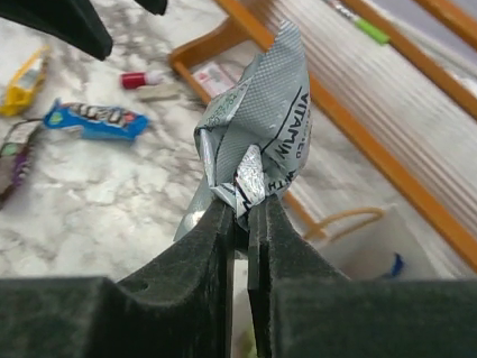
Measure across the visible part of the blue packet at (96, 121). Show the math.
Actual size ≈ 11.9 cm
Endpoints: (45, 115), (145, 128)
Apparent size = sqrt((145 - 45)^2 + (128 - 115)^2) = 101 px
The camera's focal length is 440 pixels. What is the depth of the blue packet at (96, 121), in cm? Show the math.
Depth = focal length * actual size / apparent size = 440 * 11.9 / 101 = 51.8 cm
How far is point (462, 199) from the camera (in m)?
0.570
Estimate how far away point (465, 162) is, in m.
0.605
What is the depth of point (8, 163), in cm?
50.1
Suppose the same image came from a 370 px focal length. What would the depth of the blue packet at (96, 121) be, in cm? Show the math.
Depth = focal length * actual size / apparent size = 370 * 11.9 / 101 = 43.6 cm
